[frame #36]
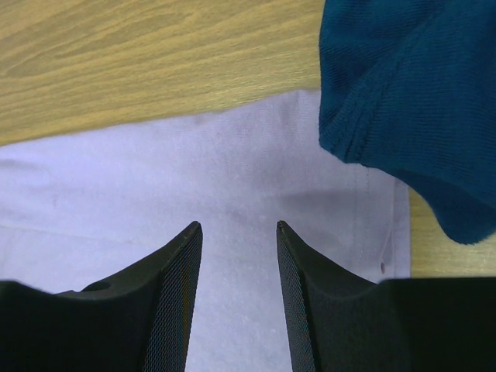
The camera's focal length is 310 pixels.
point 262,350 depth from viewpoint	21 cm.
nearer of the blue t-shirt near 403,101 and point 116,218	The blue t-shirt near 403,101.
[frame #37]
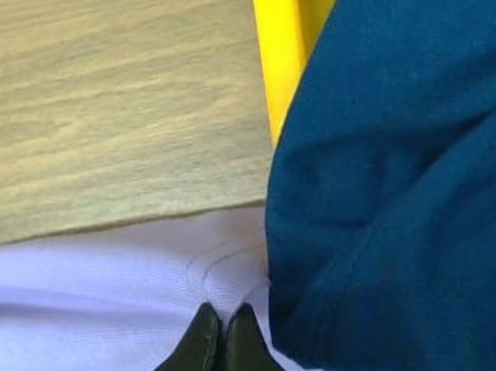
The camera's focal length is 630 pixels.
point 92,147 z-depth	25 cm.
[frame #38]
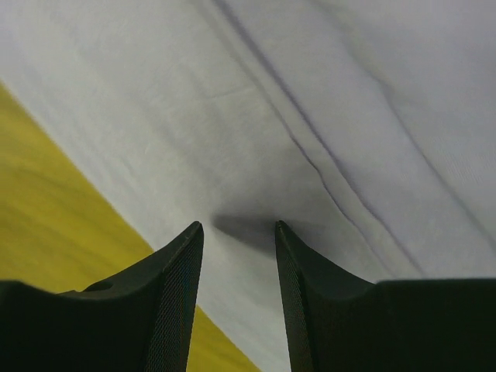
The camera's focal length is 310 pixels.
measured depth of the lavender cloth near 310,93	12 cm.
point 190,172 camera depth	16 cm.
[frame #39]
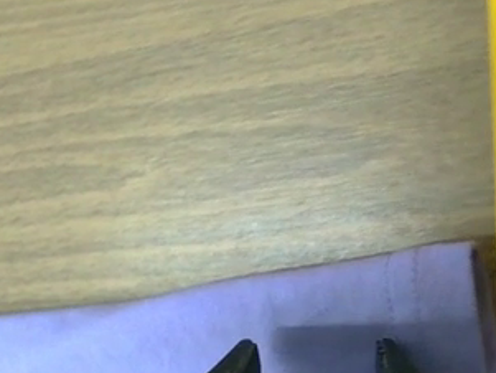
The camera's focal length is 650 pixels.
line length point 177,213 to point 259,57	4 cm.
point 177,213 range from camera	17 cm.
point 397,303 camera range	15 cm.
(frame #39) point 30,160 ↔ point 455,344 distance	13 cm.
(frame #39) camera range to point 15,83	19 cm.
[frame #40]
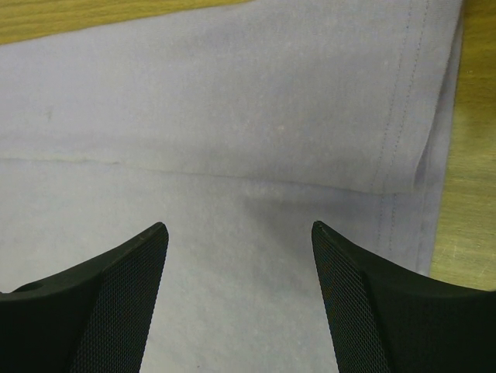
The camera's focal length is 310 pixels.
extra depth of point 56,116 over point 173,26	6 cm.
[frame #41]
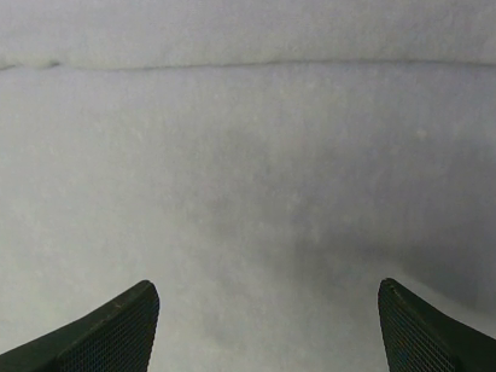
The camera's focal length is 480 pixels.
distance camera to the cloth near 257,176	18 cm.
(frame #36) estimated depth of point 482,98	6 cm.
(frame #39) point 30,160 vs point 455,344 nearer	Point 455,344.
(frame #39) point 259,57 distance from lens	16 cm.
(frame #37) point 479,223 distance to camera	14 cm.
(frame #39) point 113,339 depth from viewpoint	18 cm.
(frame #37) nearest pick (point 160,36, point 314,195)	Point 314,195.
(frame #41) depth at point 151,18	18 cm.
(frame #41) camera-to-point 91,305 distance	25 cm.
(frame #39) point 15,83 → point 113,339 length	8 cm.
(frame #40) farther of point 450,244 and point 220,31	Point 220,31.
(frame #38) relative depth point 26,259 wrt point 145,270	17 cm.
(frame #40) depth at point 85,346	8 cm.
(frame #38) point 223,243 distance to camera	17 cm.
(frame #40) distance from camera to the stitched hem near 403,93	15 cm.
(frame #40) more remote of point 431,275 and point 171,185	Point 171,185.
